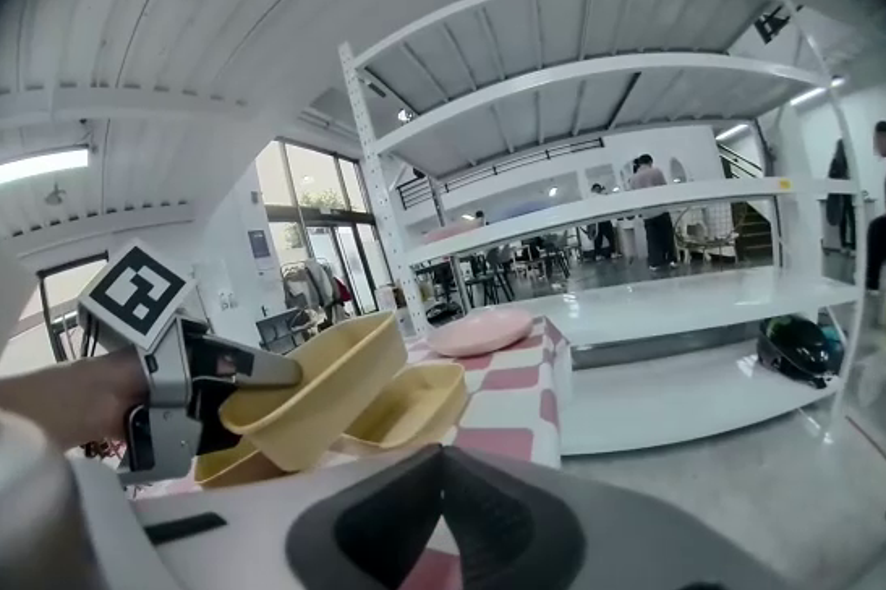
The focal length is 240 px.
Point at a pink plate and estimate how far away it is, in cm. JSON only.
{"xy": [485, 333], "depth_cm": 56.4}
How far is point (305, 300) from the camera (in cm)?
359.2
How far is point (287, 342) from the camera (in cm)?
327.2
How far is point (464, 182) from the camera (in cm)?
560.9
